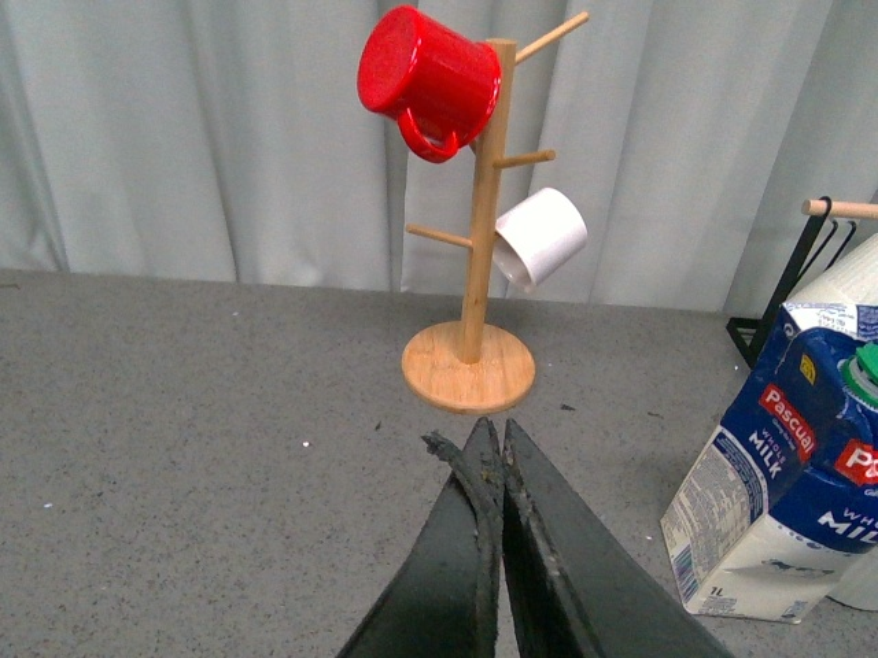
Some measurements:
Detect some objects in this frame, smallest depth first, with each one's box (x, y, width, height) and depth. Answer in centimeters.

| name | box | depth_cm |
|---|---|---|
| blue and white carton | [661, 303, 217, 321] | 28.1 |
| red mug | [358, 5, 143, 158] | 33.9 |
| white mug | [493, 188, 94, 104] | 45.6 |
| white paper roll | [789, 234, 89, 376] | 46.3 |
| wooden mug rack | [402, 12, 187, 402] | 53.2 |
| black metal rack | [726, 196, 131, 171] | 62.0 |

